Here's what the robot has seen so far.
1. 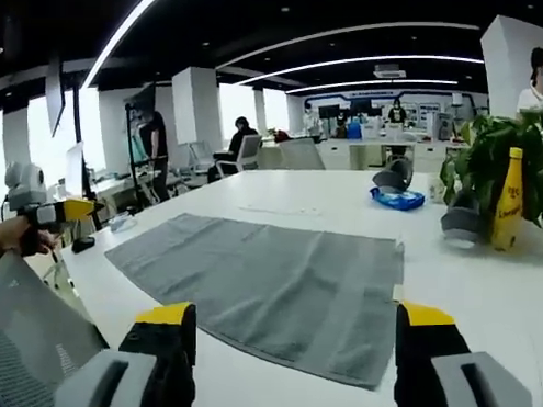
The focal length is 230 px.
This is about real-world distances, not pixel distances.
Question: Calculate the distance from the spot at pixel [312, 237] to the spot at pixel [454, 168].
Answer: They're about 41.8 cm apart.

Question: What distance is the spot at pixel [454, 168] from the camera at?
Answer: Its depth is about 45.6 cm.

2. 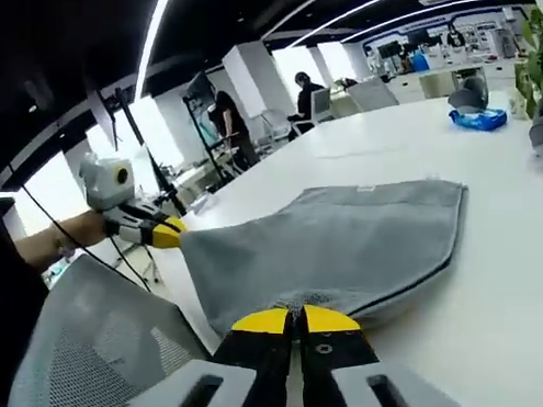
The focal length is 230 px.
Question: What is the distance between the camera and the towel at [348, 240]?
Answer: Close to 28.0 cm.

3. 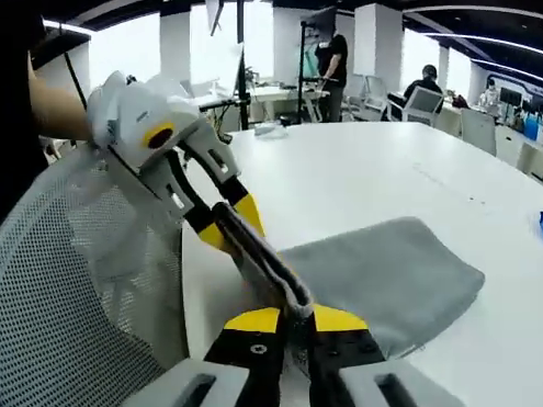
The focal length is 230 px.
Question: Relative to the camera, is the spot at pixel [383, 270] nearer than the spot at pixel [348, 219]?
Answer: Yes.

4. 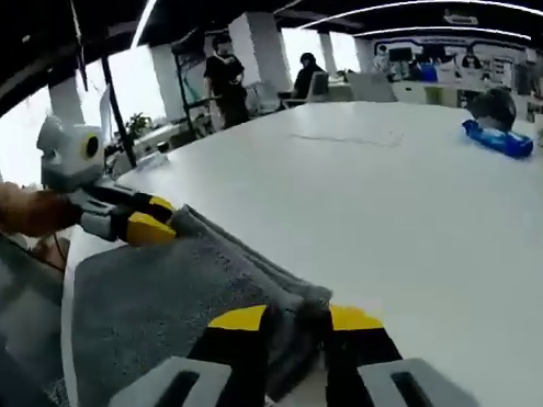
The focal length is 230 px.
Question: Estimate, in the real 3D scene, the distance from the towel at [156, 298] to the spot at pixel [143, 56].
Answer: It's about 512.5 cm.

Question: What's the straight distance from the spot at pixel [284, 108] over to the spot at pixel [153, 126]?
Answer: 192.4 cm

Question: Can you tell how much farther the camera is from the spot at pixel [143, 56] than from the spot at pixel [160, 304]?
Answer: The spot at pixel [143, 56] is farther by 328.8 cm.

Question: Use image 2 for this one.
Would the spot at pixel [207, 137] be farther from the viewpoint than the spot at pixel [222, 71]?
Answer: No.

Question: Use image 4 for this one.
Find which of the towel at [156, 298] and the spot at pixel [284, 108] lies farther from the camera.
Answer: It's the spot at pixel [284, 108].

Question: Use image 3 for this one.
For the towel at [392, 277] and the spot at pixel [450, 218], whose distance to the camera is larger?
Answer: The spot at pixel [450, 218].

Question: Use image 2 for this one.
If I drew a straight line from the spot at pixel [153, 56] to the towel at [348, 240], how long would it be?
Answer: Approximately 426.1 cm.

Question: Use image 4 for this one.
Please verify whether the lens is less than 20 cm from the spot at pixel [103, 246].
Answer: No.

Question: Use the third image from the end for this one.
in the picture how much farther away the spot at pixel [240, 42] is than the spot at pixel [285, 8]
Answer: It's 83.6 cm deeper.

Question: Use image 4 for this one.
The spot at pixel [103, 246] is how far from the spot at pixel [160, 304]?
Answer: Around 22.5 cm, point to point.

